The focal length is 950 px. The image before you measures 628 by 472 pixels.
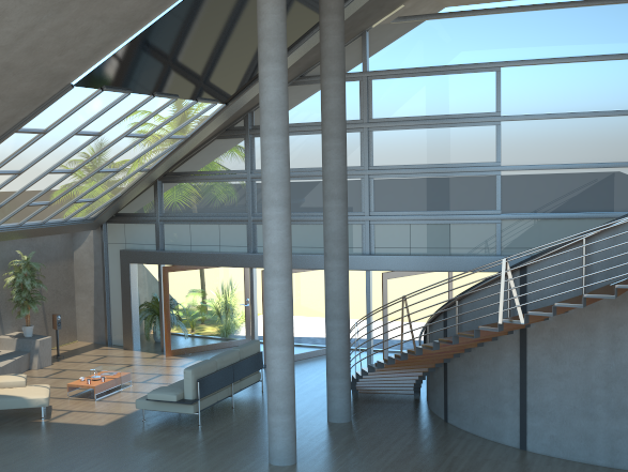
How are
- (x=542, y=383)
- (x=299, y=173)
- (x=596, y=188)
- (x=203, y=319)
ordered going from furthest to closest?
1. (x=203, y=319)
2. (x=299, y=173)
3. (x=596, y=188)
4. (x=542, y=383)

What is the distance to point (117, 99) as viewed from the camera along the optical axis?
14731 millimetres

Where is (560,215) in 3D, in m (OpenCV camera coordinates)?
(4.37, -0.35, 17.49)

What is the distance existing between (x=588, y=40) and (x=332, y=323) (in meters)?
7.04

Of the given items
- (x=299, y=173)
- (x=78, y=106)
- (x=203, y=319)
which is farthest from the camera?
(x=203, y=319)

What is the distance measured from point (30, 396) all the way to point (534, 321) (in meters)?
7.96

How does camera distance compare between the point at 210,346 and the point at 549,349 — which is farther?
the point at 210,346

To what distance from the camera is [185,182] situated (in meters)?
20.3

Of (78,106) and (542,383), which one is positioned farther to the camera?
(78,106)

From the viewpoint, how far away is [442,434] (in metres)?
14.1

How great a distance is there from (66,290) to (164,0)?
36.9ft

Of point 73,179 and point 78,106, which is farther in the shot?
point 73,179

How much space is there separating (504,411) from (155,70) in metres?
7.18

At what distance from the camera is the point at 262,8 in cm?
1224

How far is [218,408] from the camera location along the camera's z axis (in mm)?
15752

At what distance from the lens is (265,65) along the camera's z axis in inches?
483

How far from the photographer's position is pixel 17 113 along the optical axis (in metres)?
13.3

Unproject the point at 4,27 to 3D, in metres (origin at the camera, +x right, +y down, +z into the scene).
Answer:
(-3.58, -2.42, 10.80)

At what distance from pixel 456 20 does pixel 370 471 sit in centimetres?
903

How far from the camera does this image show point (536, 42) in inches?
687

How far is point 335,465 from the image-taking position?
41.5ft

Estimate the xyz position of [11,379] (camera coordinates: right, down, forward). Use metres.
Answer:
(-5.09, 2.41, 15.54)

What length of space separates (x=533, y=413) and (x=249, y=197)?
832 cm
